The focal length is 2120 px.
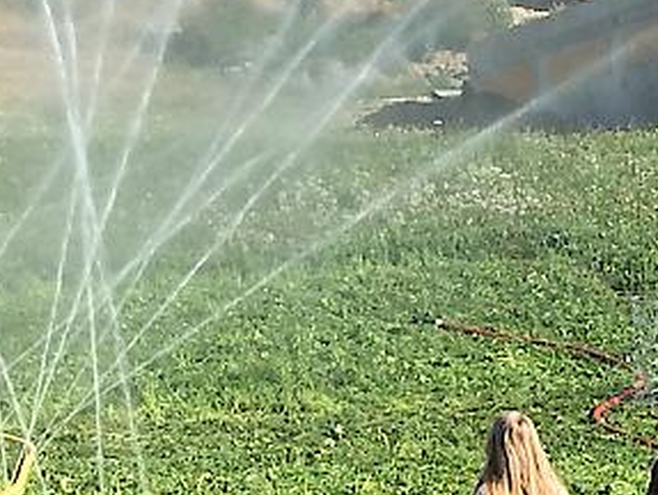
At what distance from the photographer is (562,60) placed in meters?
54.9

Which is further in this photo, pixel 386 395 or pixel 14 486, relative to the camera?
pixel 386 395

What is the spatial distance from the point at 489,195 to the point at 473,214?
5.16 feet

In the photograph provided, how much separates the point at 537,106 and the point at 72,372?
1225 inches

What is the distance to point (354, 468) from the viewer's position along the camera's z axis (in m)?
15.7

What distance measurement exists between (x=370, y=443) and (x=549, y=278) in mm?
7823

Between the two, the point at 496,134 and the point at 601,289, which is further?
the point at 496,134

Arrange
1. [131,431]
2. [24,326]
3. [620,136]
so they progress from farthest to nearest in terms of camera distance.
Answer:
[620,136] > [24,326] > [131,431]

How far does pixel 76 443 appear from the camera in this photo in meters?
17.3

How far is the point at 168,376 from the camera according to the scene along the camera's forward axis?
66.0 ft

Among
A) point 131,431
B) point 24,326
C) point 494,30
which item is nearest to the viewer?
point 131,431

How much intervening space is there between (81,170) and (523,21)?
35.1 metres

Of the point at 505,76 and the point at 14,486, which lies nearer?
the point at 14,486

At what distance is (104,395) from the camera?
19.5m

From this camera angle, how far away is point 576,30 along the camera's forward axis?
55.4 meters

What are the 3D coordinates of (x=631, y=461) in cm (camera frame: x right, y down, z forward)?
(231, 164, 1613)

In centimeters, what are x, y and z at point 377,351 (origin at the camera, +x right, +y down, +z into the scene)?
(48, 104, 2105)

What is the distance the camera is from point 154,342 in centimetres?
2198

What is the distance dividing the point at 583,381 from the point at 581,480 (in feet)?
14.7

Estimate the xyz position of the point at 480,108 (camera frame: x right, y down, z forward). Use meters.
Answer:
(3.76, -3.45, 52.65)

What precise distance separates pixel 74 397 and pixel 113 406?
1236 millimetres

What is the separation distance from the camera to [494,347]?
21220mm

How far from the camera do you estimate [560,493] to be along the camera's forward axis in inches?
329
